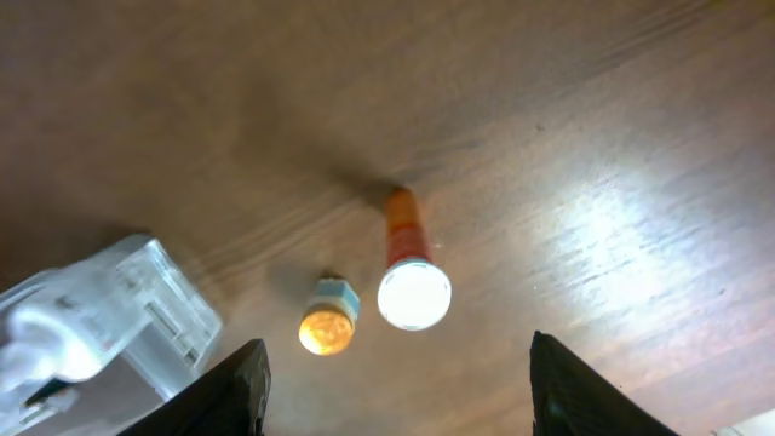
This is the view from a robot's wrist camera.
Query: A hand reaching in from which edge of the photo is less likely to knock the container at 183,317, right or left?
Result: right
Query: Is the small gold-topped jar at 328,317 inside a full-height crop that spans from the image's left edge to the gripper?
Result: yes
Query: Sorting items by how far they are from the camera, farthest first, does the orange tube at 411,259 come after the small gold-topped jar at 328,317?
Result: yes
